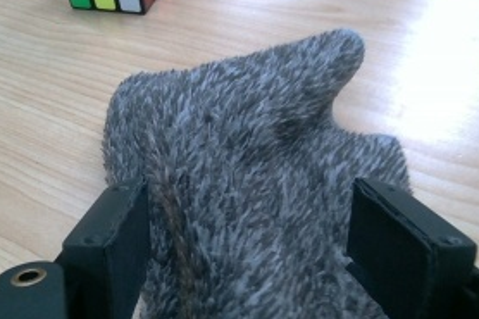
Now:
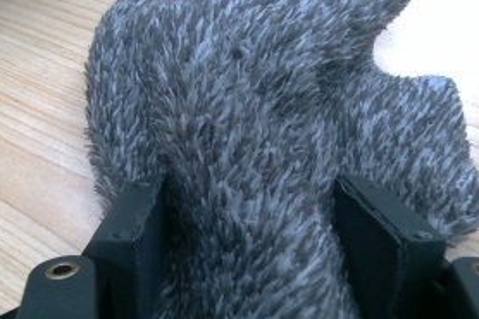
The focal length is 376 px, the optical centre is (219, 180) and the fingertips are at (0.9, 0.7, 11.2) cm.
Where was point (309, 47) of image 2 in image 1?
[267, 110]
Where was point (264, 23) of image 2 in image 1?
[230, 94]
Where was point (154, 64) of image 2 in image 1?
[146, 131]
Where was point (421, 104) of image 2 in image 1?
[373, 157]
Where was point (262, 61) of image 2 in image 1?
[229, 122]
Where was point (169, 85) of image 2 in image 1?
[156, 146]
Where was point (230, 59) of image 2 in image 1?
[202, 123]
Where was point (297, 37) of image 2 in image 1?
[256, 102]
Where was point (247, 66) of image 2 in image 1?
[216, 127]
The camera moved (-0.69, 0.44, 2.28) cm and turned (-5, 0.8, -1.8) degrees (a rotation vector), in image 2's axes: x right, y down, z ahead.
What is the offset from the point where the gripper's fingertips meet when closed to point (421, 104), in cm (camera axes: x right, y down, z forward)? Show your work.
Match in image 1: (373, 157)
Lens distortion: small
With the camera's turn undone = (373, 157) rotated by (5, -0.8, 1.8) degrees = (369, 129)
Disparity in x = 369 - 421 = -52 px
Pixels from centre = 369 - 219 = 150 px
Depth = (focal length * move right - pixels from centre * move ahead) / disparity = (376 * (-0.69) - 150 * 2.28) / (-52) = (-259.44 - 342) / (-52) = -601.44 / (-52) = 11.6 cm
Right of the camera = (x - centre x) * depth / focal length = (421 - 219) * 11.6 / 376 = 6.2 cm
Down from the camera = (y - centre y) * depth / focal length = (104 - 180) * 11.6 / 376 = -2.3 cm
From the fingertips = (right, down, depth) - fingertips = (6.2, -2.3, 11.6) - (0.9, 0.7, 11.2) = (5.3, -3.0, 0.4) cm
If I closed now, would that point be between the fingertips? no
